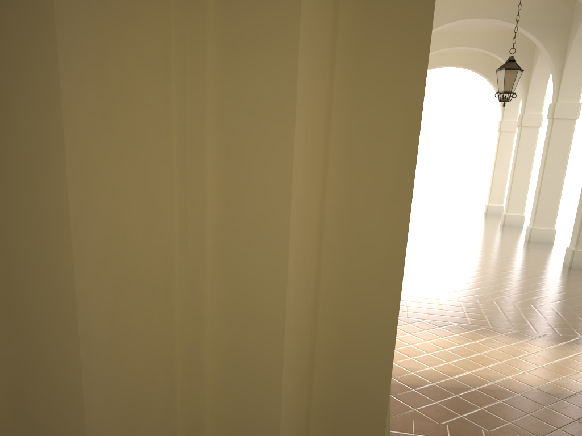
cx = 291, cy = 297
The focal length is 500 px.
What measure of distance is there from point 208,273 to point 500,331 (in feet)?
20.0

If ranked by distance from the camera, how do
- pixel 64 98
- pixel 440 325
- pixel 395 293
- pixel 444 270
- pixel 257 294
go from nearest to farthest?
1. pixel 64 98
2. pixel 257 294
3. pixel 395 293
4. pixel 440 325
5. pixel 444 270

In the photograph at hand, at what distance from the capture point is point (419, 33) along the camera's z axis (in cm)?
241

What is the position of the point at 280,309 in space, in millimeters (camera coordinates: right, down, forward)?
(-39, 46, 1866)

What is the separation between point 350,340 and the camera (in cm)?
290

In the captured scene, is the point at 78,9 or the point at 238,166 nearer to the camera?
the point at 78,9

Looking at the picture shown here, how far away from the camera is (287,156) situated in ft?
5.61

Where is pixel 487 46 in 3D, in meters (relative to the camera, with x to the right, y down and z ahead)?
(6.87, -8.80, 17.42)

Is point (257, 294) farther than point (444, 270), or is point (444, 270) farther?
point (444, 270)

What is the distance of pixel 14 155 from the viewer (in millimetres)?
1076

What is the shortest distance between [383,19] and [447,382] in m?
3.87

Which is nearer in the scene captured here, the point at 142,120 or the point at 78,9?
the point at 78,9

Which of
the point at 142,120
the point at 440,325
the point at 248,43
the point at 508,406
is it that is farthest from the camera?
the point at 440,325

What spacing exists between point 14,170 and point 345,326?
6.78 ft

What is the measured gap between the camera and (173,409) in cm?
177

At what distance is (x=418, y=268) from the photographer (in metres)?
10.7

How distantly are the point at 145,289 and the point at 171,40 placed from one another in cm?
74

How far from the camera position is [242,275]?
6.10 ft

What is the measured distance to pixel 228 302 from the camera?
190 centimetres

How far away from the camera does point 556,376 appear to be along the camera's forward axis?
18.4ft

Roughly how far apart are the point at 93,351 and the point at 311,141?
1.25 meters

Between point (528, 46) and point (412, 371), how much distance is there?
1650 cm

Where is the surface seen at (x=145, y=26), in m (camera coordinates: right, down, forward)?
(-0.39, -0.71, 1.31)
